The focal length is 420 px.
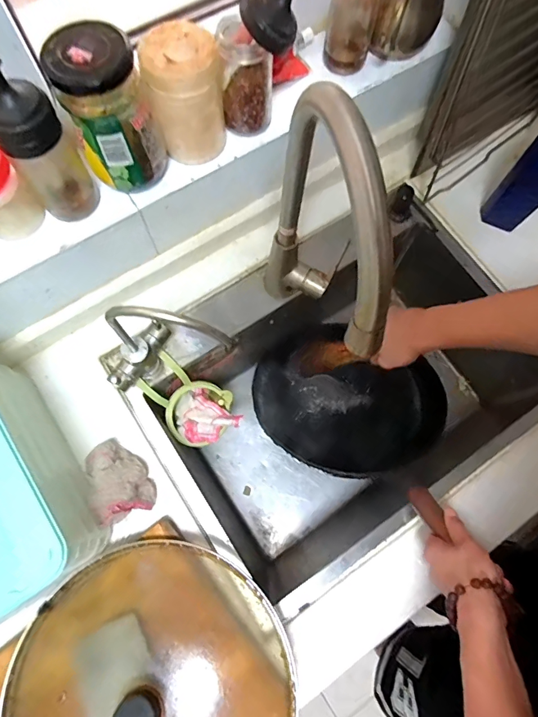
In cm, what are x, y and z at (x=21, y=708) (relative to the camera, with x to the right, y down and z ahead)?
(-28.3, 40.0, 48.2)

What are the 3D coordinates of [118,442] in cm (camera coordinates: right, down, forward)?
(-21.5, 12.0, 60.1)

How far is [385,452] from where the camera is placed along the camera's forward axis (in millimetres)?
725

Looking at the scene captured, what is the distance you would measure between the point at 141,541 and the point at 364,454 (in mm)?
382

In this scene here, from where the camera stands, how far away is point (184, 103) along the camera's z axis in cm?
45.3

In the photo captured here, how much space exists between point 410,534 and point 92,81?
0.640 meters

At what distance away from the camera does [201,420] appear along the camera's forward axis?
65.8cm

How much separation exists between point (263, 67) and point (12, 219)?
332mm

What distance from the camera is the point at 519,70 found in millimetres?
638

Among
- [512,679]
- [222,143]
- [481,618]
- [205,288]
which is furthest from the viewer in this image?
[205,288]

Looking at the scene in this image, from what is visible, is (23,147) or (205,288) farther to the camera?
(205,288)

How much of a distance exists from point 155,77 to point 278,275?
0.959 feet

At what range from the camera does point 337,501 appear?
792 mm

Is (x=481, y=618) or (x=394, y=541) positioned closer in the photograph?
(x=481, y=618)

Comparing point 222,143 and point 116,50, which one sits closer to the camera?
point 116,50

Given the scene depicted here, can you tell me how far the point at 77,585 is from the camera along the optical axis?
0.526 metres

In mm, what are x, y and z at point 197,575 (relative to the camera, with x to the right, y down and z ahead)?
(-90, 272, 528)

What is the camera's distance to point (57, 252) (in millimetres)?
510

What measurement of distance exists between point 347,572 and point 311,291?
0.396m

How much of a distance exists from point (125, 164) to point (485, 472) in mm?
627

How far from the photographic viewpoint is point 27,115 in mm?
390

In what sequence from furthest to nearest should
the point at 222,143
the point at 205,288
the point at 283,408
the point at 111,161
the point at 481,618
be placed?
the point at 283,408 → the point at 205,288 → the point at 222,143 → the point at 111,161 → the point at 481,618

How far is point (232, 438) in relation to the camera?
0.821 metres
